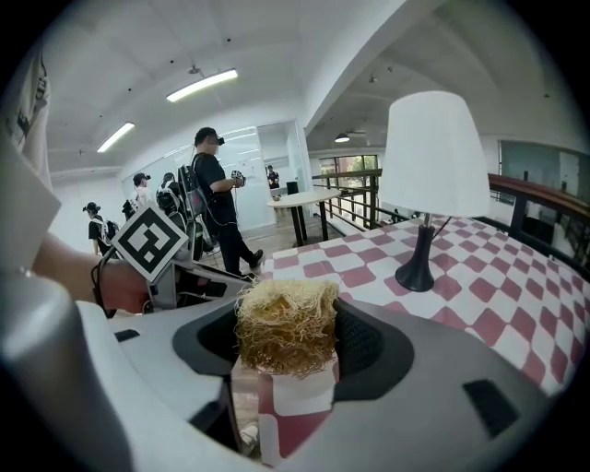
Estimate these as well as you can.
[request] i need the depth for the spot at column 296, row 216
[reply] 177.7 cm
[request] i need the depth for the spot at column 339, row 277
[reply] 34.0 cm
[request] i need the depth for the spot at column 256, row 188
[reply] 322.8 cm
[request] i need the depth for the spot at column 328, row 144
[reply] 511.3 cm
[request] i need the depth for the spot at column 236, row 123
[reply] 258.2 cm
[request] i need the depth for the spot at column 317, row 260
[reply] 43.0 cm
